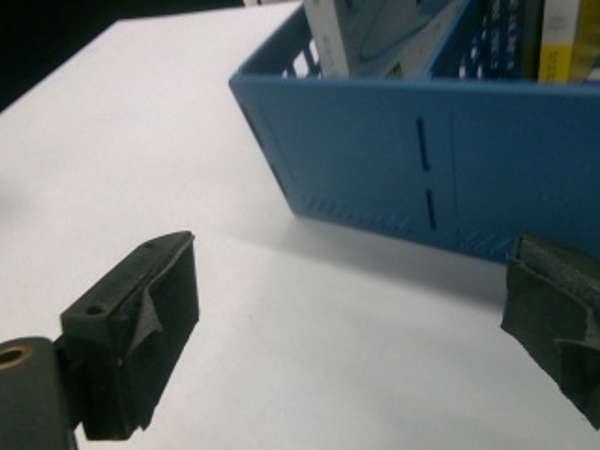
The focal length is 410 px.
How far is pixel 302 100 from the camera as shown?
16.1cm

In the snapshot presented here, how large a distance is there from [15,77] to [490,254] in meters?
1.309

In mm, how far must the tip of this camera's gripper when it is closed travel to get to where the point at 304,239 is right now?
114

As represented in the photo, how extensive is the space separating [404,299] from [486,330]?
0.037 m

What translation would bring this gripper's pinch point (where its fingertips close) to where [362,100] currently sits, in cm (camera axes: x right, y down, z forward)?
(1.0, -5.1, 3.3)

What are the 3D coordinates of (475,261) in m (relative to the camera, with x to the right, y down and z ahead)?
(0.081, 0.017, 0.184)

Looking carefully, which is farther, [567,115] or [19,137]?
[19,137]

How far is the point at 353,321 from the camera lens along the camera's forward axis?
0.609 ft

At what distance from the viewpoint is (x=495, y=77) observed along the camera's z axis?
192 mm

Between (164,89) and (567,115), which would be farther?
(164,89)

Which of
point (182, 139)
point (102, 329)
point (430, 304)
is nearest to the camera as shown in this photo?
point (102, 329)

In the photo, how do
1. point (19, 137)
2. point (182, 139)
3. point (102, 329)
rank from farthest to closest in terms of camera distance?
point (19, 137) → point (182, 139) → point (102, 329)

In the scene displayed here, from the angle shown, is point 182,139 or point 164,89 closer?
point 182,139

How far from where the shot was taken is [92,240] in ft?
0.945

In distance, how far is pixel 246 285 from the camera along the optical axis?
0.716 feet

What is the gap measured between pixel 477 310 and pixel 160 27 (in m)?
0.533

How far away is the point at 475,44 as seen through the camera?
0.174m

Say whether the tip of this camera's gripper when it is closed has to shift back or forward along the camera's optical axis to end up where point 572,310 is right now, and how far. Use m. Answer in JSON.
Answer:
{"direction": "back", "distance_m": 0.041}

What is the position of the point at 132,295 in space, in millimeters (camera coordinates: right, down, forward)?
(-28, 12, 70)

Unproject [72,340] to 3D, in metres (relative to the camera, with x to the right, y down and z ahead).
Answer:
(-0.035, 0.018, 0.064)

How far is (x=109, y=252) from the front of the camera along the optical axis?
10.82 inches

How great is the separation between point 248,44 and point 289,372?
346 mm

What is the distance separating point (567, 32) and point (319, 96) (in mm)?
128

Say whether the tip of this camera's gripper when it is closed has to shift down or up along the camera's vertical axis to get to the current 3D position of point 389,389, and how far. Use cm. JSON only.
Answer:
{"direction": "down", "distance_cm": 5.9}

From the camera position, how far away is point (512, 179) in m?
0.139

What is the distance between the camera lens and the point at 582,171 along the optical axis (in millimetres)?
123

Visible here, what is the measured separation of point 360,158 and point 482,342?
90 mm
